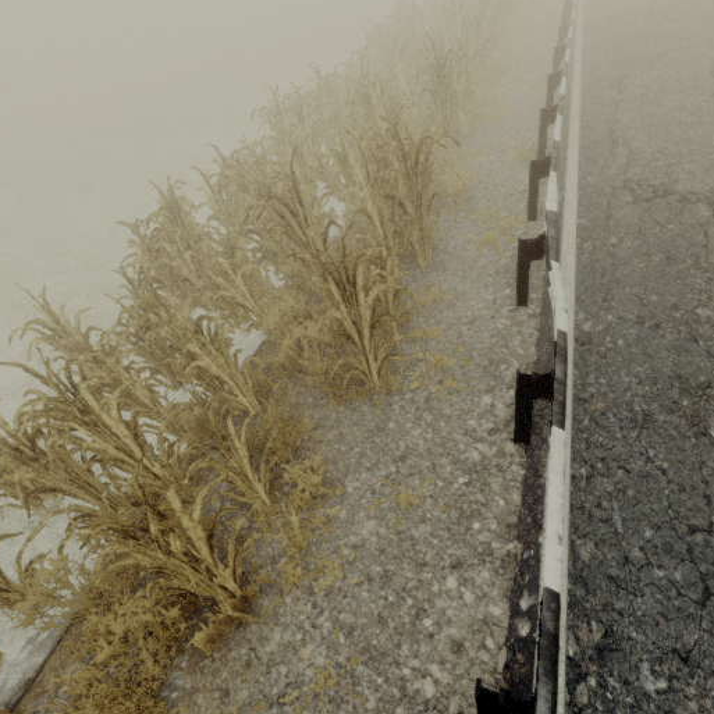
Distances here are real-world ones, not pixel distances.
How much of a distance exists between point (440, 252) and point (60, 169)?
64.8 ft

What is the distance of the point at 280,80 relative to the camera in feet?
70.7

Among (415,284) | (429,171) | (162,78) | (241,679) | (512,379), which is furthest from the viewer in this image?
(162,78)

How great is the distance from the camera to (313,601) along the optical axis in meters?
3.48

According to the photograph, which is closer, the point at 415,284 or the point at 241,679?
the point at 241,679

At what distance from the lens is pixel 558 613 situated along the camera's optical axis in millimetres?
2294

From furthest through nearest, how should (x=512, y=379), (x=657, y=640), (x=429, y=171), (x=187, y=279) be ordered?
(x=187, y=279)
(x=429, y=171)
(x=512, y=379)
(x=657, y=640)

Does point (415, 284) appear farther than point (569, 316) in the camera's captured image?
Yes

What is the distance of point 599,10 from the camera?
1452 cm

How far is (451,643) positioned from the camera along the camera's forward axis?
10.2ft

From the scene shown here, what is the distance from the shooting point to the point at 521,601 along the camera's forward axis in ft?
10.2

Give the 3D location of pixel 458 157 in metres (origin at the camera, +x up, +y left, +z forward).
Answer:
(3.99, -2.02, 8.77)

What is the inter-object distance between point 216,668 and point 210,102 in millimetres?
24571

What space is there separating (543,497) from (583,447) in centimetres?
57

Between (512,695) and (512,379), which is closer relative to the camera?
(512,695)

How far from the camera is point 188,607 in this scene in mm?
3562

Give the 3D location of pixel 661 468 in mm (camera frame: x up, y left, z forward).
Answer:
(-827, -2288, 3454)

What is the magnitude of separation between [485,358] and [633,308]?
158cm

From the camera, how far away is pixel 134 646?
3514mm

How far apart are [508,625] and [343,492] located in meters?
1.62
